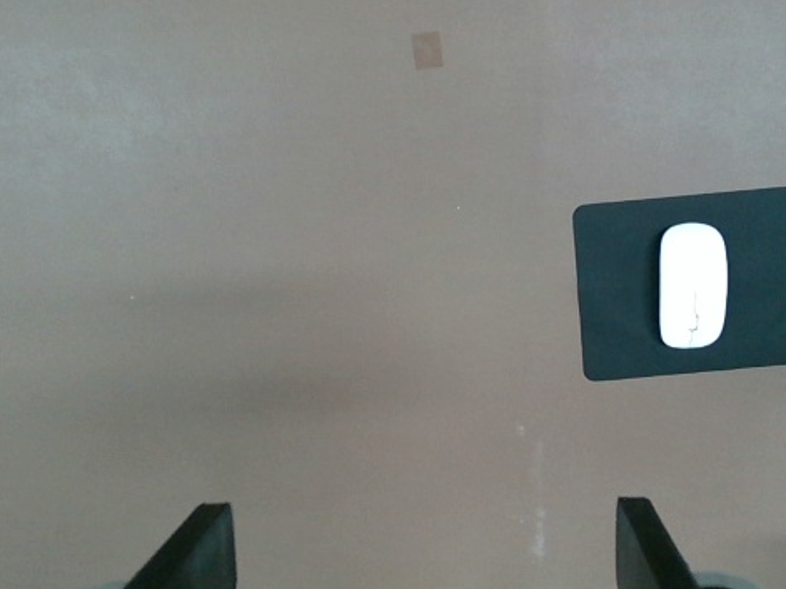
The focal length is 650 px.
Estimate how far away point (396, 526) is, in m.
0.617
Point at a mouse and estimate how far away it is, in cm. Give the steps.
Pixel: (691, 244)
Opposite edges: (693, 222), (693, 347)
Span in the image = 347 - 222 = 125 px
Actual span ≈ 11.1 cm
Distance = focal length · actual span / span in the image = 650 · 11.1 / 125 = 57.7 cm
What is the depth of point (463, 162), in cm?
56.3
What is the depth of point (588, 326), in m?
0.586
